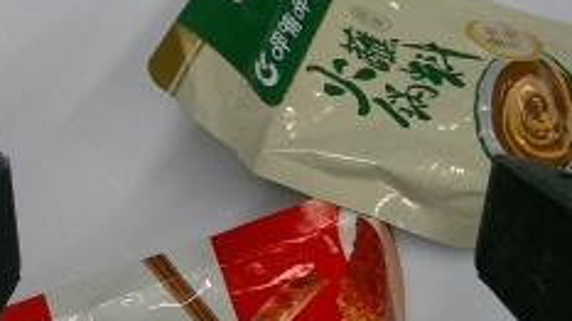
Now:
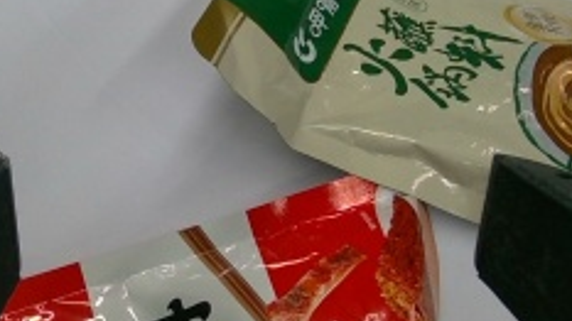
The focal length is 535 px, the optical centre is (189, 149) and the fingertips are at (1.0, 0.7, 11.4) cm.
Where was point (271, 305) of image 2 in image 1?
out of view
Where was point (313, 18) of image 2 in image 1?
[274, 40]
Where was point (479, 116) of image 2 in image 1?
[440, 135]
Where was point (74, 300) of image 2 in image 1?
out of view
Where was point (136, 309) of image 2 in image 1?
out of view
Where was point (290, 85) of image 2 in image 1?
[250, 110]
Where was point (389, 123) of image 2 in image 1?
[351, 145]
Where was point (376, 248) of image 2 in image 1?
[338, 272]
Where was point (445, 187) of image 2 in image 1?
[407, 207]
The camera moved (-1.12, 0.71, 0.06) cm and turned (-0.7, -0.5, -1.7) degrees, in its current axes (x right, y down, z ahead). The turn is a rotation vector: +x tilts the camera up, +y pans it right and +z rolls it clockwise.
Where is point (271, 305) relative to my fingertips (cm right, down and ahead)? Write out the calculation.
In image 1: out of view, so can't triangulate
Estimated depth: about 16.0 cm
Right of the camera = (x - centre x) * depth / focal length = (271 - 189) * 16.0 / 535 = 2.5 cm
Down from the camera = (y - centre y) * depth / focal length = (305 - 149) * 16.0 / 535 = 4.7 cm
From the fingertips = (right, down, depth) - fingertips = (2.5, 4.7, 16.0) - (1.0, 0.7, 11.4) = (1.5, 4.0, 4.6) cm
Would closing now pinch that exact spot? no
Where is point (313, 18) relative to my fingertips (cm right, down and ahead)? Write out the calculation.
In image 1: (274, 40)
Lens distortion: small
Corrected for the turn = (274, 40) rotated by (0.7, 0.5, 1.7) degrees = (282, 36)
Parallax in x = 282 - 313 = -31 px
Pixels from centre = 282 - 189 = 93 px
Depth = (focal length * move right - pixels from centre * move ahead) / parallax = (535 * (-1.12) - 93 * 0.06) / (-31) = (-599.2 - 5.58) / (-31) = -604.78 / (-31) = 19.5 cm
Right of the camera = (x - centre x) * depth / focal length = (313 - 189) * 19.5 / 535 = 4.5 cm
Down from the camera = (y - centre y) * depth / focal length = (18 - 149) * 19.5 / 535 = -4.8 cm
From the fingertips = (right, down, depth) - fingertips = (4.5, -4.8, 19.5) - (1.0, 0.7, 11.4) = (3.5, -5.5, 8.1) cm
Would closing now pinch that exact spot? no
